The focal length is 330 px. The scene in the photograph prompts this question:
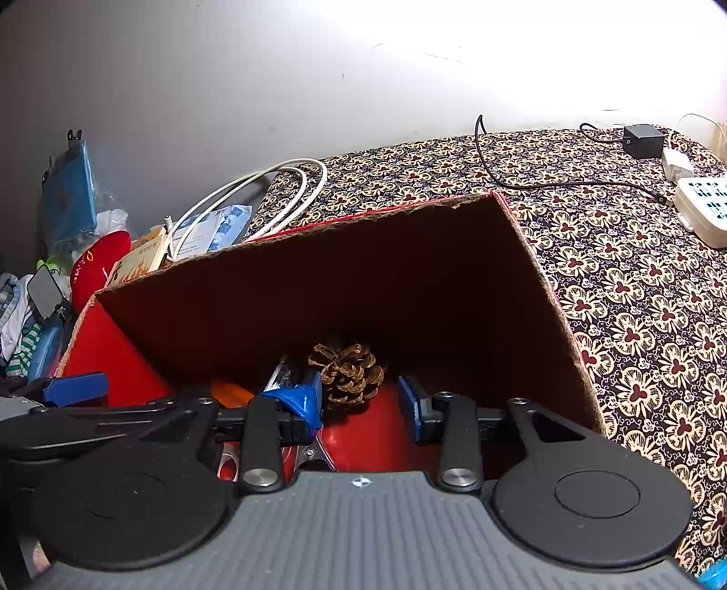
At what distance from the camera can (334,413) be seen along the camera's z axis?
22.8cm

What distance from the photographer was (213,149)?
1.652 ft

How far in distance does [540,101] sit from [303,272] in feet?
1.504

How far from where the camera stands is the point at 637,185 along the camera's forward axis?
296 mm

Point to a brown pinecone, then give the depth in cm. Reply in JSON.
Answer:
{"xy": [347, 376], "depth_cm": 20.4}

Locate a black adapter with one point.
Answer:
[642,140]

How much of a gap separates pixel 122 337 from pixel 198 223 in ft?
1.063

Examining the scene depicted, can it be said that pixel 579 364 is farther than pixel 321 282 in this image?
No

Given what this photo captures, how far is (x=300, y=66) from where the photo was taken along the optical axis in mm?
398

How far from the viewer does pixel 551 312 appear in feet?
0.343

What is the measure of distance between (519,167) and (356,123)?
0.802 ft

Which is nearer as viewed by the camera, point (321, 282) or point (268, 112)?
point (321, 282)

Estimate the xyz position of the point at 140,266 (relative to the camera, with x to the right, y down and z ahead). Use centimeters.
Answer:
(-29.5, -4.0, 38.0)

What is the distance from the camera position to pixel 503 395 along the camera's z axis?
0.188 m

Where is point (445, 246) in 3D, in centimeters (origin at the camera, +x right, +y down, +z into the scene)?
(4.1, -2.5, 16.6)

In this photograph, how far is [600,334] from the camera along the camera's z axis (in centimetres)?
21.1

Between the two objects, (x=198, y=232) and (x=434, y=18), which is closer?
(x=434, y=18)

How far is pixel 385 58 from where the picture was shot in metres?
0.383

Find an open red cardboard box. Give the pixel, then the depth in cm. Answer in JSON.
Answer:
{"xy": [318, 229], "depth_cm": 16.5}

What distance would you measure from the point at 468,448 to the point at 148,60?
2.088 ft
